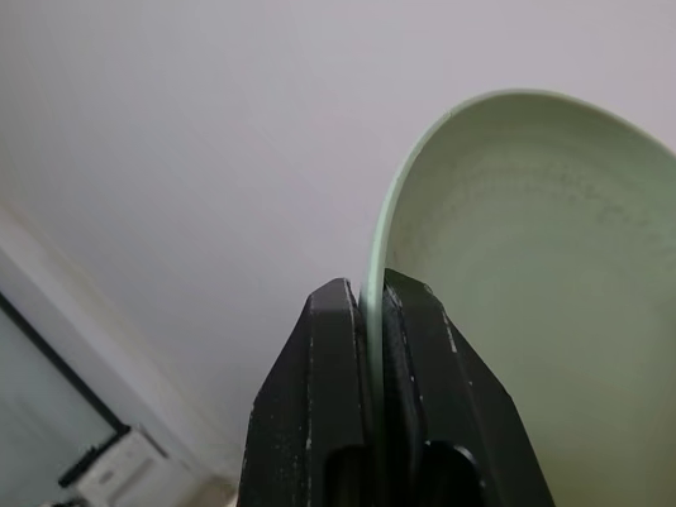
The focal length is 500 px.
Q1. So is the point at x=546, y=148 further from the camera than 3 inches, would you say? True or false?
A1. true

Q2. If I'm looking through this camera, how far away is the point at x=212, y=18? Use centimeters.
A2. 78.9 centimeters

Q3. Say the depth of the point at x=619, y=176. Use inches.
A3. 7.1 inches

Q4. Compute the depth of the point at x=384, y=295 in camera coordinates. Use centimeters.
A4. 8.3 centimeters

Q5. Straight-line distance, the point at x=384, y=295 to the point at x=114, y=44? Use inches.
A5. 37.6 inches

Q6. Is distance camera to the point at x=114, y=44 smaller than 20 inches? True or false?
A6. false

